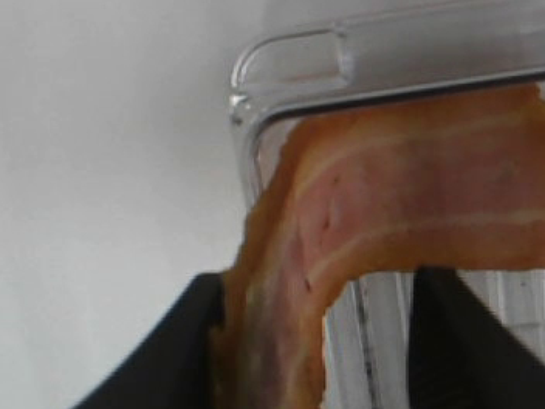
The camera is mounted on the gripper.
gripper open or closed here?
open
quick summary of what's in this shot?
A strip of bacon lies over a clear plastic tray on a pale surface, with two blurry dark gripper fingers at the bottom.
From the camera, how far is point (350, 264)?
17.5 cm.
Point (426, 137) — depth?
17.0 cm.
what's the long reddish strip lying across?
a clear plastic tray
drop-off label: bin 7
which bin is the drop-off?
bin 7
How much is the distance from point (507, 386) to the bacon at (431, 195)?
9.3 cm.
